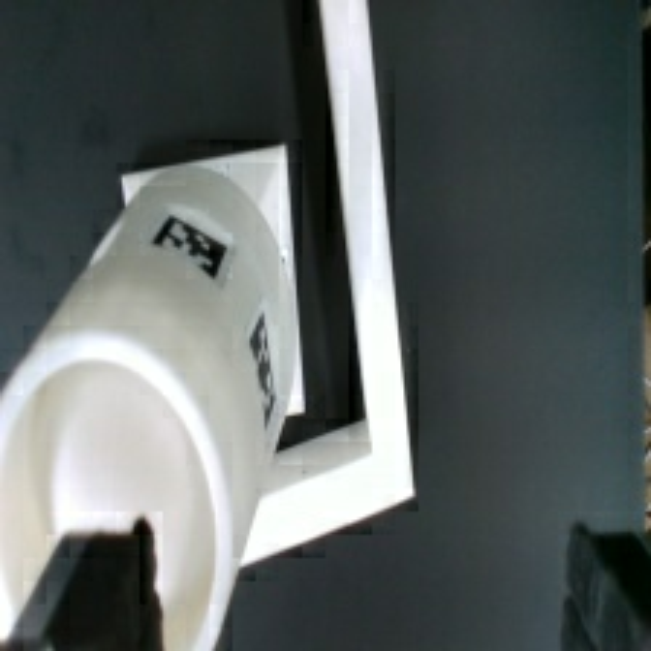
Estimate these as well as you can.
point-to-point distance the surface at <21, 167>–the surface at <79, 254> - 1.5 inches
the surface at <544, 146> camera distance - 10.4 inches
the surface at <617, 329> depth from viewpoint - 11.2 inches
